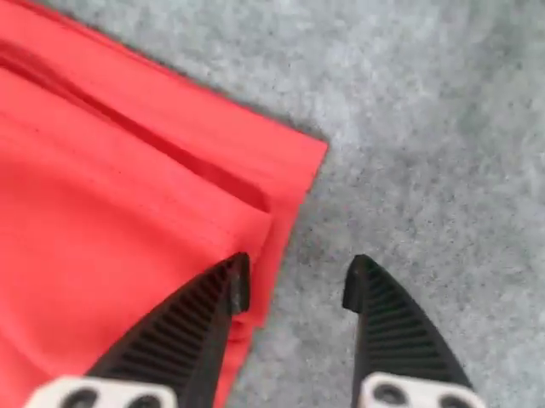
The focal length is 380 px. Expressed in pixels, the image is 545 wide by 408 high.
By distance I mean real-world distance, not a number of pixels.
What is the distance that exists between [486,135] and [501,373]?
0.110 meters

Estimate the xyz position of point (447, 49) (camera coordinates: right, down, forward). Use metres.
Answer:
(0.056, -0.052, 0.129)

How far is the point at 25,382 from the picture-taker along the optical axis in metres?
0.135

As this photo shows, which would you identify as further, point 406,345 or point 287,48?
point 287,48

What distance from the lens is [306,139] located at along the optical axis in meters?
0.126

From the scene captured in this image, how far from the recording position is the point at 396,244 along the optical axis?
0.147 m

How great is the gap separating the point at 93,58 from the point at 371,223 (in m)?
0.107

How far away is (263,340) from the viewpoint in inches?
5.94

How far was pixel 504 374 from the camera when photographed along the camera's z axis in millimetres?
174

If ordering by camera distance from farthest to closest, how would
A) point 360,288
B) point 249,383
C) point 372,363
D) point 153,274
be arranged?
point 249,383, point 153,274, point 360,288, point 372,363

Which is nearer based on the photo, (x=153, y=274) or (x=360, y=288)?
(x=360, y=288)

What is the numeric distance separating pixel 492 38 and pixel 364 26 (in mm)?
45

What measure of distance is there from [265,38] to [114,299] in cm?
10.0

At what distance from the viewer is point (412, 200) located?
0.142 metres

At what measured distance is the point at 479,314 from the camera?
0.162 metres

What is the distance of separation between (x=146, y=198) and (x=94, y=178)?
0.017 m

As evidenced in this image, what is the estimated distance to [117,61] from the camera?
116 mm

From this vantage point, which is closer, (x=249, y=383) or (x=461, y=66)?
(x=461, y=66)

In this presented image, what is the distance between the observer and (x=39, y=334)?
0.131m

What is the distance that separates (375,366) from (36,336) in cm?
11.4

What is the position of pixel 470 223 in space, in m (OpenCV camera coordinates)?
(0.073, 0.007, 0.149)

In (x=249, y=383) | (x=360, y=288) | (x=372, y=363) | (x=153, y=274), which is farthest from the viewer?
(x=249, y=383)

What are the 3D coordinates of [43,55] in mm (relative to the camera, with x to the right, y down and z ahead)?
(-70, -44, 114)
